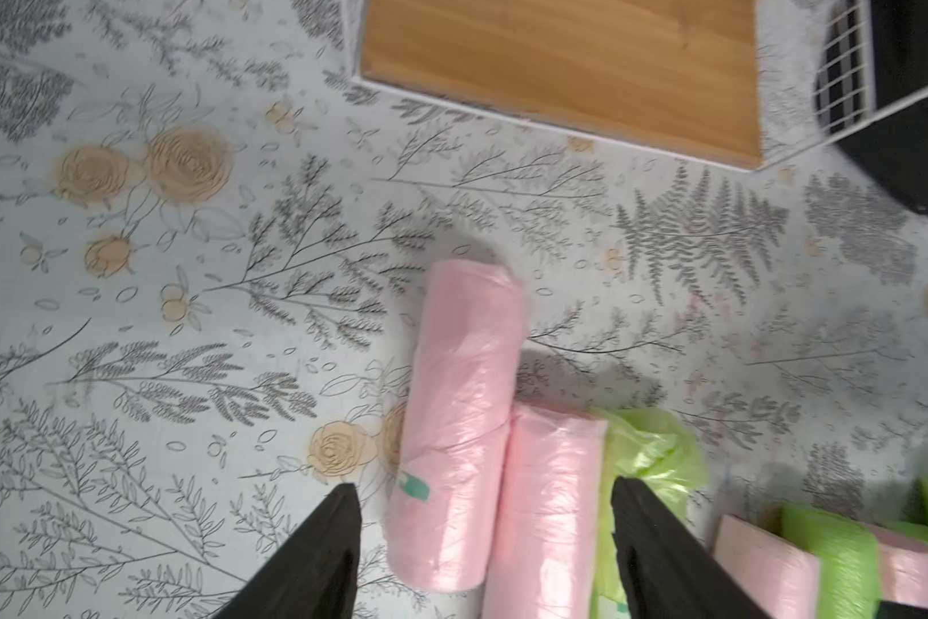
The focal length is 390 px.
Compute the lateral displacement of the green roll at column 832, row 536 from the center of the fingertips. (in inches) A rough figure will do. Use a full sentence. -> The TCP must translate sideways to align with the green roll at column 832, row 536, by 8 inches to the right.
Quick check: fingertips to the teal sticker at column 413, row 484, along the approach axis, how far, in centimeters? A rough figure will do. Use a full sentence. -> Counting only the direction the gripper points, the teal sticker at column 413, row 484 is ahead of the jaw tips by 6 centimeters.
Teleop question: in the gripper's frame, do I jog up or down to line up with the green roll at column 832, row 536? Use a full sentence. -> In the end effector's frame, pointing straight at the green roll at column 832, row 536 requires the gripper to move down.
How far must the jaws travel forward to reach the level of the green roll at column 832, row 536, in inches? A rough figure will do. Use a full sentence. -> Depth-wise, along the approach, the green roll at column 832, row 536 lies in front of the fingers by 3 inches.
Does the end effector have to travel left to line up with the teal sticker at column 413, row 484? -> yes
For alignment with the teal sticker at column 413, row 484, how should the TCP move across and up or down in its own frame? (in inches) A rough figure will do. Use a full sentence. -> In the gripper's frame, pointing the fingers straight at the teal sticker at column 413, row 484 calls for a shift of 1 inch to the left and 3 inches down.
